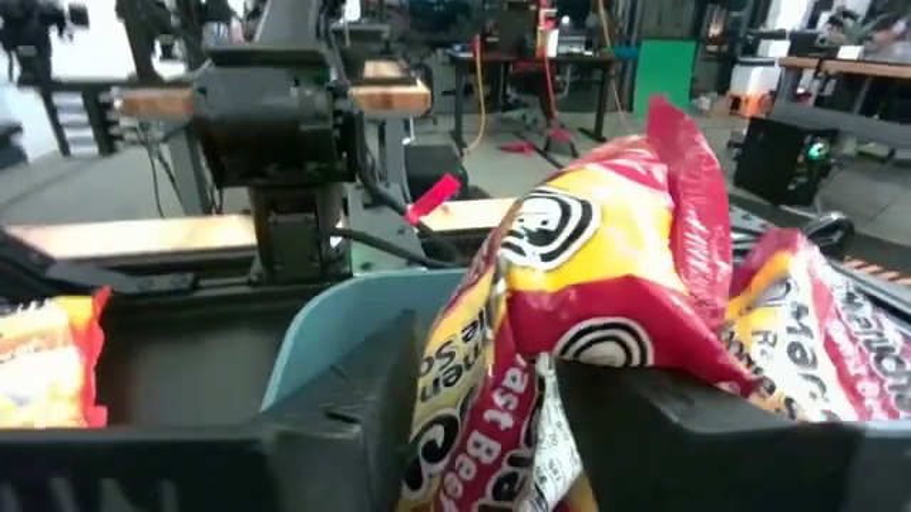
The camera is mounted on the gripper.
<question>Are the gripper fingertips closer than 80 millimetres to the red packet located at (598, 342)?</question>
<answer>Yes.</answer>
